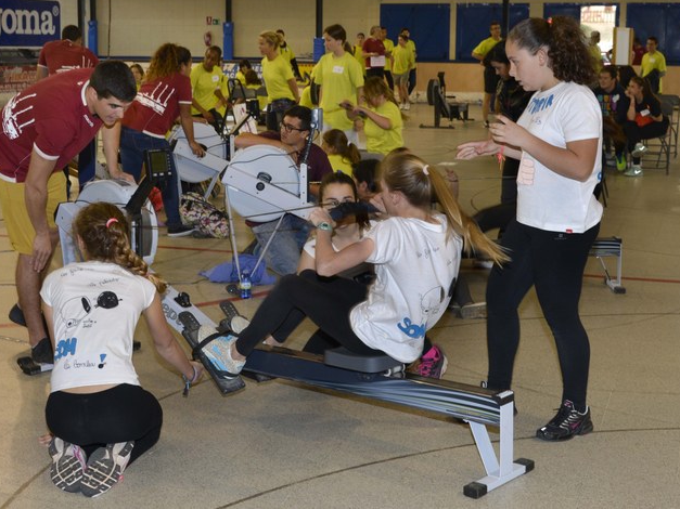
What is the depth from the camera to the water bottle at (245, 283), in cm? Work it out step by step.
Edge pixels: (245, 271), (244, 299)
Actual size parallel to the image plane ≈ 16.9 cm
Size in the image = √((245 - 244)² + (299 - 271)²) = 28 px
Focal length ≈ 980 px
Distance = focal length × actual size / size in the image = 980 × 16.9 / 28 = 591.5 cm
